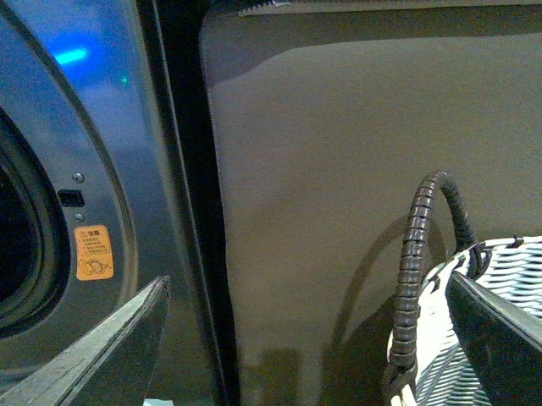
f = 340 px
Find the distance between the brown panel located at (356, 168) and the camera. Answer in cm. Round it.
Approximately 27 centimeters
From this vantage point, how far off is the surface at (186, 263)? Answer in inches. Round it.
Approximately 12 inches
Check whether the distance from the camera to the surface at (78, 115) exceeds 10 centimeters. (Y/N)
Y
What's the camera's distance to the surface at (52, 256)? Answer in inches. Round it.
Approximately 13 inches
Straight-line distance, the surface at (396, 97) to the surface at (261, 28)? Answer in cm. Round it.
Approximately 11 centimeters
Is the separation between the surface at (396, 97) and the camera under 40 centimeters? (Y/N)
Y
